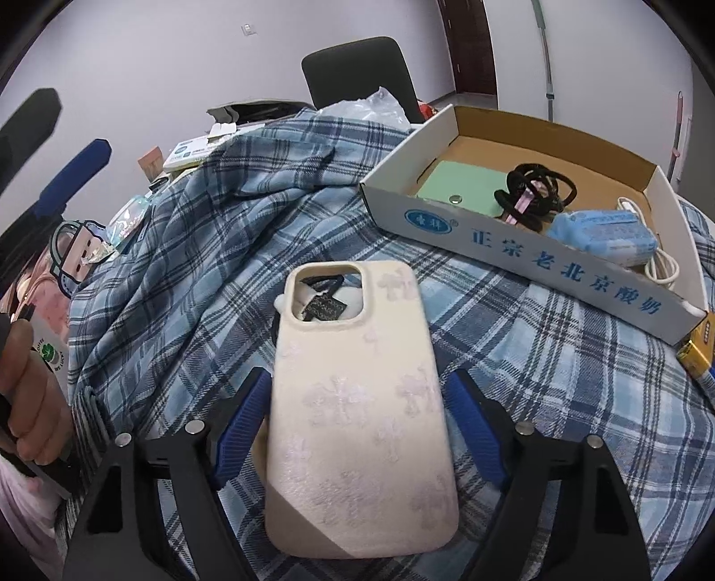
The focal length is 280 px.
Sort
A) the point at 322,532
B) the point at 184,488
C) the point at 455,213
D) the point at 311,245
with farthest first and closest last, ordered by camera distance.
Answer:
the point at 311,245, the point at 455,213, the point at 322,532, the point at 184,488

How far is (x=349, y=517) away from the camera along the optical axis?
0.243 feet

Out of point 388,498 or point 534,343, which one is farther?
point 534,343

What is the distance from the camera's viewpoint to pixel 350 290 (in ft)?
0.471

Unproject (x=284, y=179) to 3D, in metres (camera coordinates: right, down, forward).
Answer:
(-0.066, -0.109, 0.231)

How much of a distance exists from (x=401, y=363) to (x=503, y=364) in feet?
0.171

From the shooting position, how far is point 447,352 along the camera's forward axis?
0.130m

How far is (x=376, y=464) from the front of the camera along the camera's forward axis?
0.286 ft

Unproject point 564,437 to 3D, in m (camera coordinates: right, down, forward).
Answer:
(0.094, 0.063, 0.085)

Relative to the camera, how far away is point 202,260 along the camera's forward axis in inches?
9.47

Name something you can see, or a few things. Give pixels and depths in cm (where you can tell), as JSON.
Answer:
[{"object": "pale green flat pouch", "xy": [456, 183], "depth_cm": 19.5}, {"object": "white cable", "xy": [661, 263]}, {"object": "small yellow pack", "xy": [697, 348]}, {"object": "light blue packet", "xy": [603, 233]}, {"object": "rumpled blue-and-white plaid fabric sheet", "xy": [188, 250], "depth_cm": 23.9}]

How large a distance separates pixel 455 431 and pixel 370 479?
0.045 meters

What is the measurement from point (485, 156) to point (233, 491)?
32.6 centimetres

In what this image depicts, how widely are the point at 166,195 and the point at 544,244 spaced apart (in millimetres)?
361

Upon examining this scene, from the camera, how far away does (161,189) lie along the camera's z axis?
1.010 ft

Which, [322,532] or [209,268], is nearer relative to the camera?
[322,532]

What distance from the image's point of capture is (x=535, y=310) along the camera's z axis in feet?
0.416

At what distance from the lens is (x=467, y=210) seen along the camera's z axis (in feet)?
0.431
